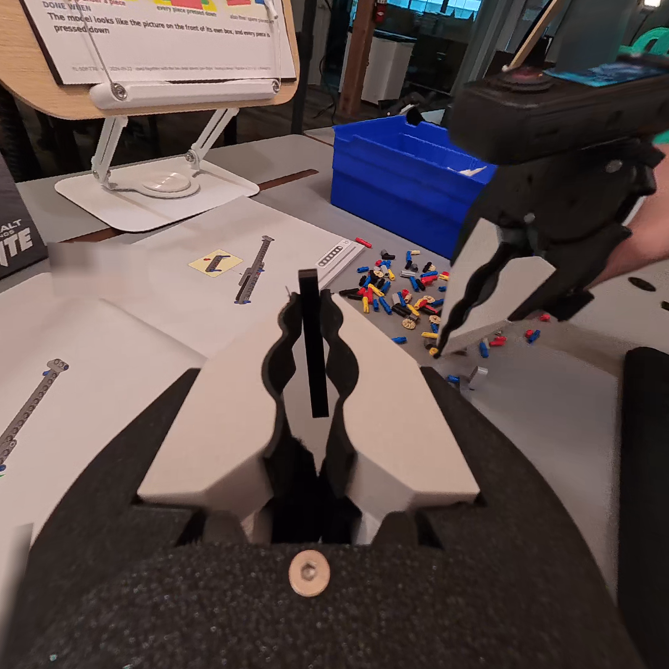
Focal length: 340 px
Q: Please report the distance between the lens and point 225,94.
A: 35.4 cm
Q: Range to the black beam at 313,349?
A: 14.8 cm
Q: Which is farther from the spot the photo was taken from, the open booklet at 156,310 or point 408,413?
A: the open booklet at 156,310
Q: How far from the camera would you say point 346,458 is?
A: 7.2 cm
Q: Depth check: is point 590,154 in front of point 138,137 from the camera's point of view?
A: yes
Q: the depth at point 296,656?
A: 4.1 cm
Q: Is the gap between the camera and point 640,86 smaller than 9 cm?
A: no
